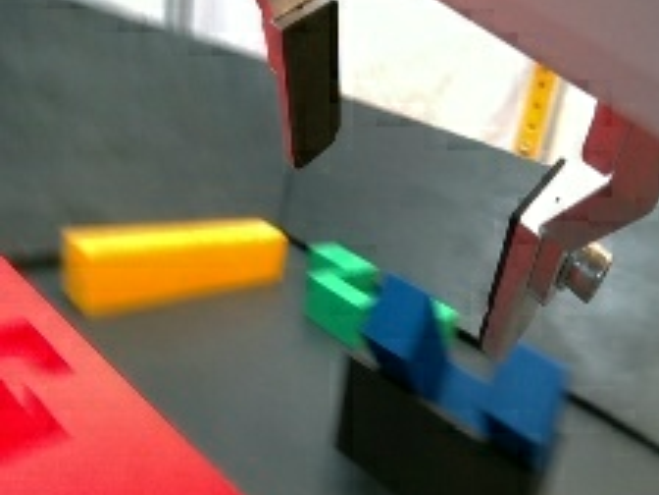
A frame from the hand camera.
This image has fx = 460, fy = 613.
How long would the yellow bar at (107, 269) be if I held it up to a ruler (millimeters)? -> 199 mm
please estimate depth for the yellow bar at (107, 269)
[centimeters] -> 33.9 cm
